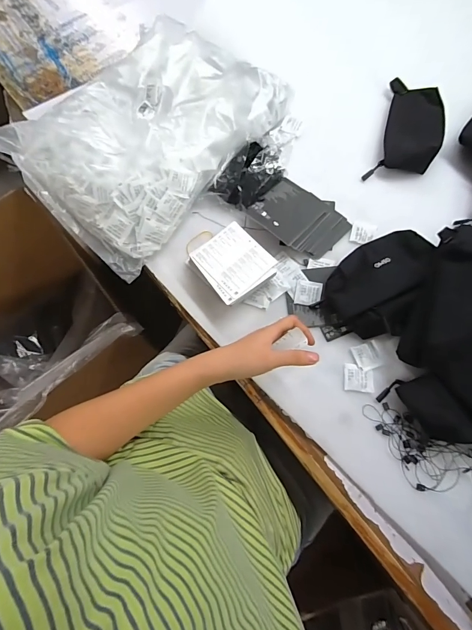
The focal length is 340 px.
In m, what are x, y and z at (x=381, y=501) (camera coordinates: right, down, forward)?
(0.195, 0.249, 0.450)

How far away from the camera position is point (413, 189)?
59.2 centimetres

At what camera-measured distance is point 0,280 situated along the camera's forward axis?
3.071 ft

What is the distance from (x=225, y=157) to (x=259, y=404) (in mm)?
417

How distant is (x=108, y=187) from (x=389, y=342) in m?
0.50

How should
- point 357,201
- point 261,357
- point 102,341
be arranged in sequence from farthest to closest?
point 102,341 > point 357,201 > point 261,357

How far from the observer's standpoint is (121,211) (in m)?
0.55

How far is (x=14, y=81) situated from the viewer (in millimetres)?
737

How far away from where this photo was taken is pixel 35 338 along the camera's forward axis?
0.99 meters

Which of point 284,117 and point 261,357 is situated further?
point 284,117

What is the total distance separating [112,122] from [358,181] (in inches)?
17.49

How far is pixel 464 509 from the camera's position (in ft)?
1.45

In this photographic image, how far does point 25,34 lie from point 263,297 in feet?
2.87

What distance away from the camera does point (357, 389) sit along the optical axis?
0.49 metres

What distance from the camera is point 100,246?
573mm

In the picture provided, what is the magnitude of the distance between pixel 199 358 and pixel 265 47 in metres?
0.77

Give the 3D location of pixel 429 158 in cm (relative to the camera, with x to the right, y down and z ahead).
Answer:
(33.4, -27.1, 58.4)

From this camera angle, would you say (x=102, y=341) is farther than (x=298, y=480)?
Yes

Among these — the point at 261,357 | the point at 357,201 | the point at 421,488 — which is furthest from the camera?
the point at 357,201

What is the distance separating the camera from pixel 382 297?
1.601ft

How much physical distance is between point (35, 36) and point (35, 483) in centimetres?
102.1

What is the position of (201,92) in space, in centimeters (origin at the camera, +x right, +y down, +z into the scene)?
(-6.1, -39.3, 59.7)

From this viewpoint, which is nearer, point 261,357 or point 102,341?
point 261,357
